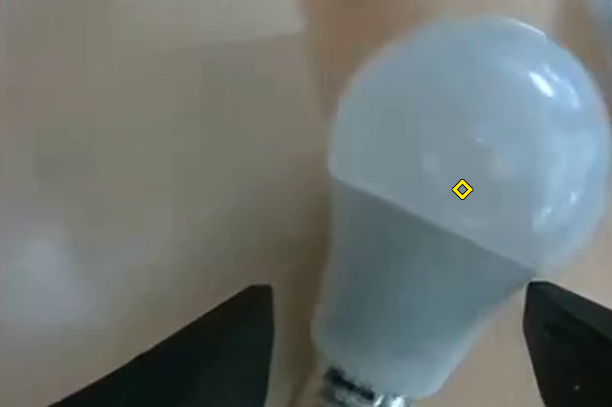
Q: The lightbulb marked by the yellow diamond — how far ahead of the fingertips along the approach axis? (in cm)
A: Roughly 0.6 cm
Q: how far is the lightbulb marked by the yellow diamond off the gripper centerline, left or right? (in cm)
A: Right 0.8 cm
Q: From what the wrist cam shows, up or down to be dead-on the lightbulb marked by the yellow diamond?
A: Up
